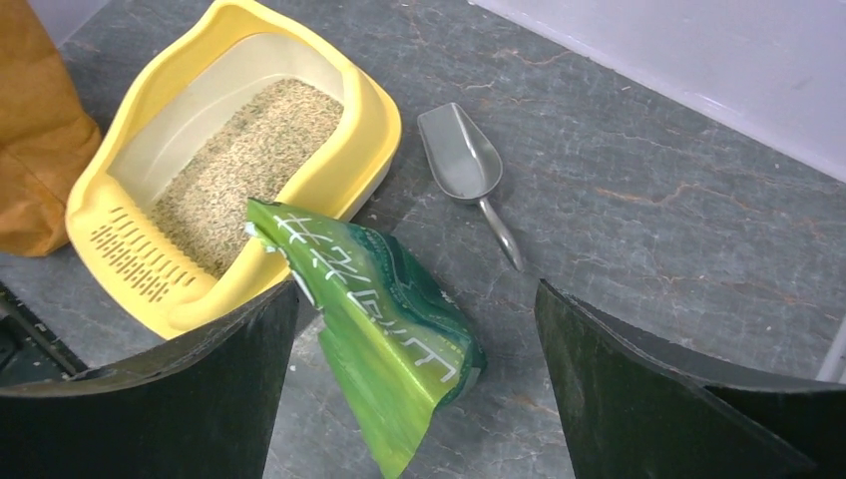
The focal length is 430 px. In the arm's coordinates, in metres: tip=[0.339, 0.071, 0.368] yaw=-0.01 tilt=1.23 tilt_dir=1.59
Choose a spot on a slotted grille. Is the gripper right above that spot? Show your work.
Slotted grille: pixel (135, 259)
Spot straight below the gripper: (435, 344)
Gap right in the image ~ -0.324 m
Gap up in the image ~ 0.102 m
Image right, in the arm's axes = (cos(yaw), sin(yaw)) = (cos(-0.01), sin(-0.01)) = (1.000, -0.010)
Image up, in the arm's axes = (-sin(yaw), cos(yaw)) = (0.010, 1.000)
Move = gap right * image right + gap up * image up = -0.324 * (1.000, -0.010) + 0.102 * (0.010, 1.000) = (-0.323, 0.105) m
Goal = tip + move = (0.339, 0.071) + (-0.323, 0.105) = (0.016, 0.176) m
Distance to move = sqrt((-0.323)**2 + 0.105**2) = 0.340 m
Lined up (within 0.02 m)? 0.340 >= 0.02, so no
